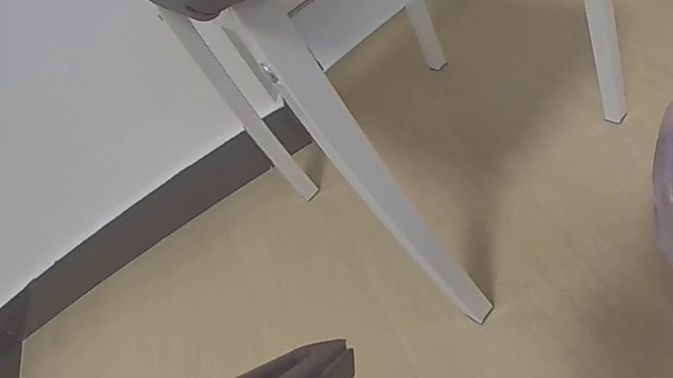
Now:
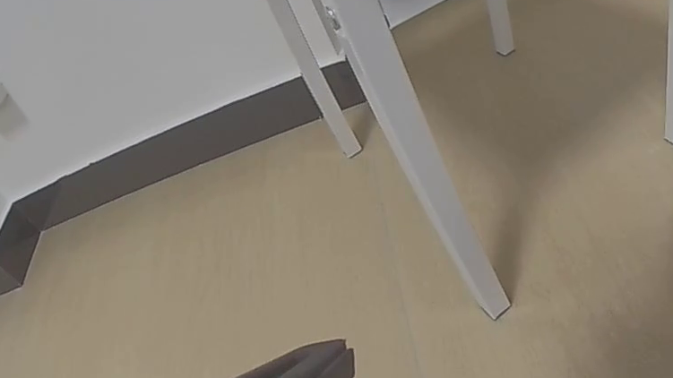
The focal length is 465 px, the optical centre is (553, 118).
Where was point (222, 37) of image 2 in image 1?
[159, 108]
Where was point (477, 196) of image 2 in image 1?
[439, 211]
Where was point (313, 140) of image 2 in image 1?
[269, 191]
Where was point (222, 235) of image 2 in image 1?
[201, 303]
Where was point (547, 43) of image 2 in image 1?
[476, 50]
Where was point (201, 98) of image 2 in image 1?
[150, 173]
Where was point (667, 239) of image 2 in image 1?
[626, 212]
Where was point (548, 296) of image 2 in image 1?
[527, 289]
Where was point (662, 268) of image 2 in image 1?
[627, 240]
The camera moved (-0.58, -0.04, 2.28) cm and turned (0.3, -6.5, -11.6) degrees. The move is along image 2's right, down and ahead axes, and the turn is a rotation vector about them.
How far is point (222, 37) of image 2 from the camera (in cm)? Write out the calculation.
Same point in image 1: (159, 108)
Lens distortion: too large to triangulate
Depth ≈ 62.8 cm
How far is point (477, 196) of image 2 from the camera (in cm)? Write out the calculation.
Same point in image 1: (439, 211)
Lens distortion: small
Without the rotation = (439, 211) rotated by (-0.3, 6.5, 11.6) degrees = (477, 192)
Shift in y = 192 - 196 = -4 px, too small to triangulate
Depth ≈ 60.7 cm
